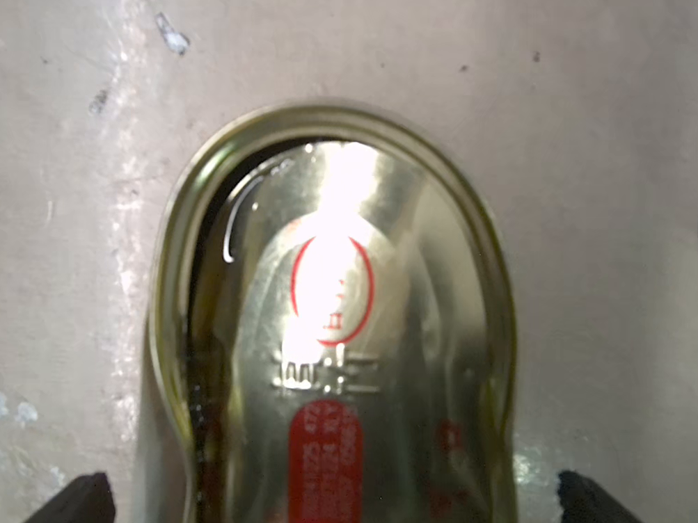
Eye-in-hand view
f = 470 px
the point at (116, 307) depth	0.134 metres
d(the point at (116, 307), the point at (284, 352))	0.062 metres
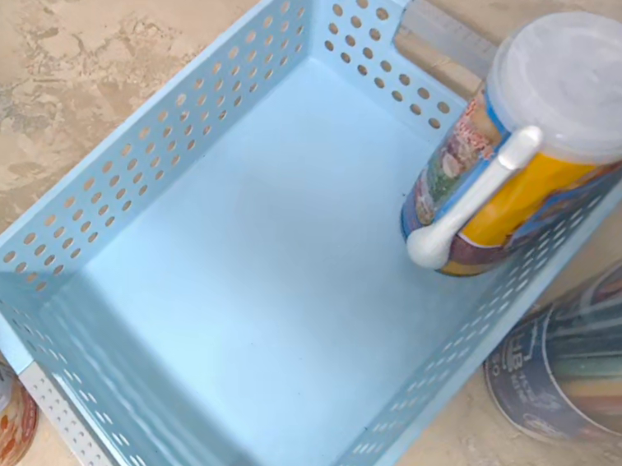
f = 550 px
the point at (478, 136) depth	0.285 metres
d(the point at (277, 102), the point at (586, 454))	0.276 metres
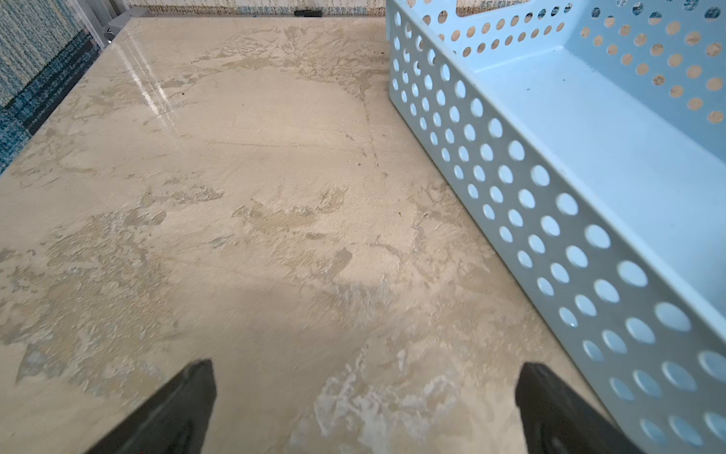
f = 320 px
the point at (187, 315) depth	0.178 metres
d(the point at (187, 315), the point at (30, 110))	0.263 metres
